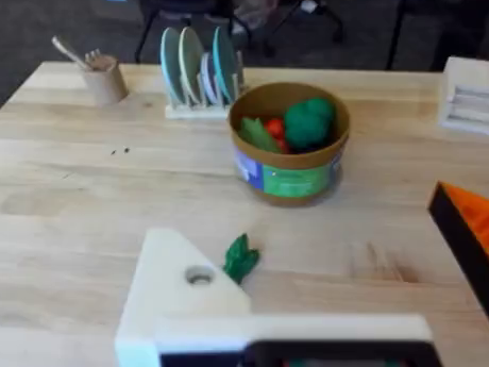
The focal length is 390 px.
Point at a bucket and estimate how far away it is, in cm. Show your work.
Location: (290, 145)
Endpoints: (289, 84), (289, 205)
Apparent size = 205 − 84 = 121 px
Actual size ≈ 15.4 cm
Distance from the camera = focal length × actual size / apparent size = 390 × 15.4 / 121 = 49.6 cm
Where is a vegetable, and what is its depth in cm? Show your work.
Location: (239, 259)
Endpoints: (229, 248), (253, 268)
Apparent size = √((253 − 229)² + (268 − 248)²) = 31 px
Actual size ≈ 3.4 cm
Distance from the camera = focal length × actual size / apparent size = 390 × 3.4 / 31 = 42.8 cm
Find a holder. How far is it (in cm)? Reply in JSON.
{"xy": [104, 81], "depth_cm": 60.8}
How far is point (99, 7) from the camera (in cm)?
291.4
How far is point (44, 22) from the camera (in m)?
2.969
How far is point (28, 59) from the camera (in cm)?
259.6
